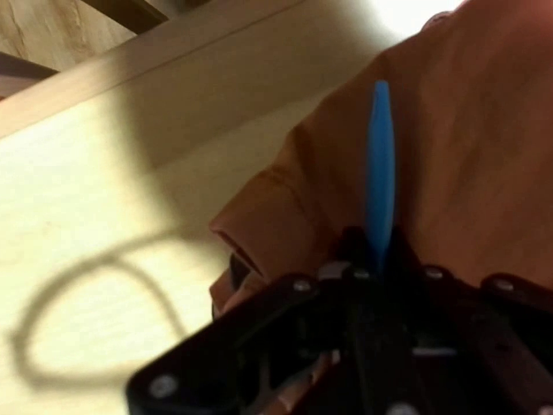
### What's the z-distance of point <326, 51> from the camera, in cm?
22.5cm.

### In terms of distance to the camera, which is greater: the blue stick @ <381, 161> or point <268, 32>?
Point <268, 32>.

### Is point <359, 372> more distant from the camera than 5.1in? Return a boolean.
False

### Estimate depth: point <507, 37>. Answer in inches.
6.7in.

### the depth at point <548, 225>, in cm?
16.8cm.

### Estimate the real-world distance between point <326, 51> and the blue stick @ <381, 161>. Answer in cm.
10.9cm.

